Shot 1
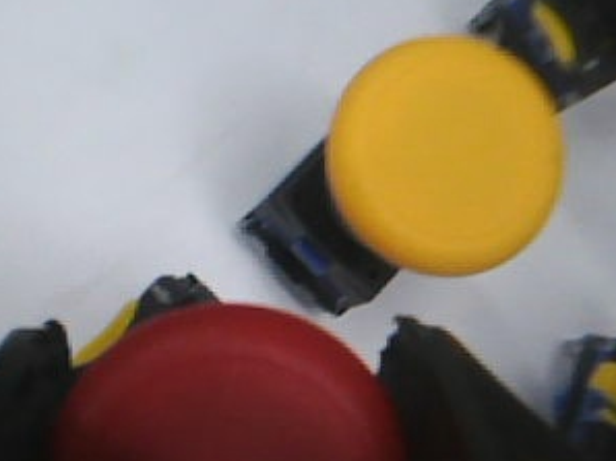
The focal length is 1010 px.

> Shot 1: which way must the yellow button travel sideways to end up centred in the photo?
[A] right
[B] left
[B] left
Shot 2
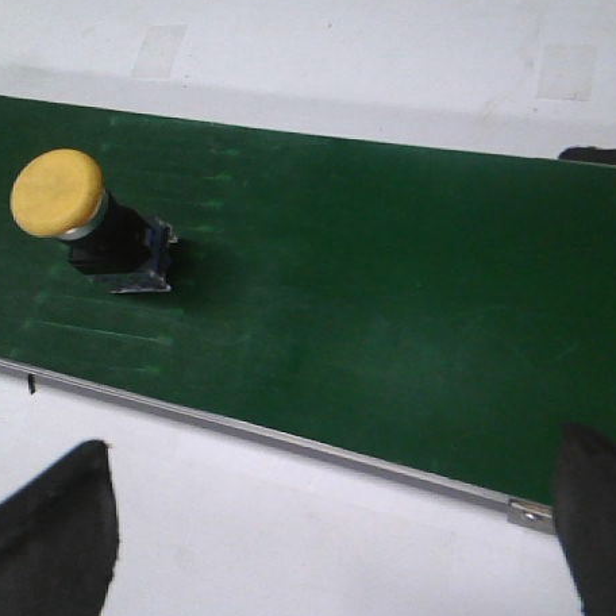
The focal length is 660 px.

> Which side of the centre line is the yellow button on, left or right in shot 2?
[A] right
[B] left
[B] left
